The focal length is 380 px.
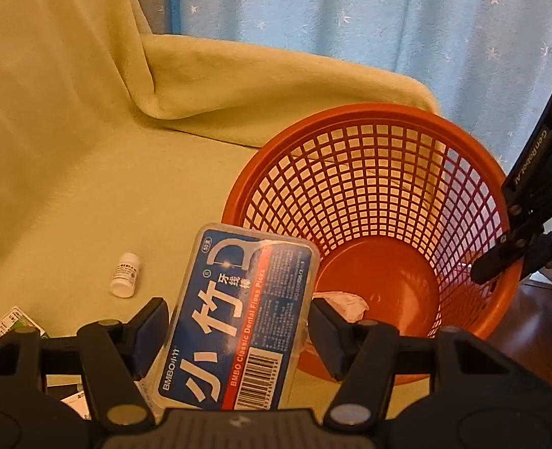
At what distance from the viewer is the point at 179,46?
59.9 centimetres

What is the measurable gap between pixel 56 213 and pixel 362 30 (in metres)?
0.620

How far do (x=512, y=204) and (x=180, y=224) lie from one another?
0.406m

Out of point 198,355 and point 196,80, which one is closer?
point 198,355

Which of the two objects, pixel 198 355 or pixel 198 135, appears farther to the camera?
pixel 198 135

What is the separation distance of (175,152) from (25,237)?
28.4cm

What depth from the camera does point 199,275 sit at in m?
0.136

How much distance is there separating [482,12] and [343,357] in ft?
2.550

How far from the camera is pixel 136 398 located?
6.5 centimetres

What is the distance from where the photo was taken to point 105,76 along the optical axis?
55.7 cm

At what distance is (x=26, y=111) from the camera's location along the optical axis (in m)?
0.403

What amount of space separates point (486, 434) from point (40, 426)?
0.252 feet

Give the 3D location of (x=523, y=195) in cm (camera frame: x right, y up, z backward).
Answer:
(14.4, 1.6, -19.1)

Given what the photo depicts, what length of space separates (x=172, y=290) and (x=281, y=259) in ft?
1.041

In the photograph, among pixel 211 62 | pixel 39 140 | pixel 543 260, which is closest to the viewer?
pixel 543 260

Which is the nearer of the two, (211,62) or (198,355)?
(198,355)

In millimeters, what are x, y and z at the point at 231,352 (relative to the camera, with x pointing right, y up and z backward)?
(-14, -43, -125)

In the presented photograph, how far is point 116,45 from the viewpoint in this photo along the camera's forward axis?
55.3cm

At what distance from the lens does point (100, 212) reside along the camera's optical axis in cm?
49.8

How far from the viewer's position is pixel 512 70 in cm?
63.8

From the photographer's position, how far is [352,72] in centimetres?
58.0

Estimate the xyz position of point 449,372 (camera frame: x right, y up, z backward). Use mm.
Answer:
(38, -32, -74)

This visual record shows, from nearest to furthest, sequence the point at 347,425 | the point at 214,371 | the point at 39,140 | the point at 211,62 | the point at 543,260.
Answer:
the point at 347,425, the point at 214,371, the point at 543,260, the point at 39,140, the point at 211,62
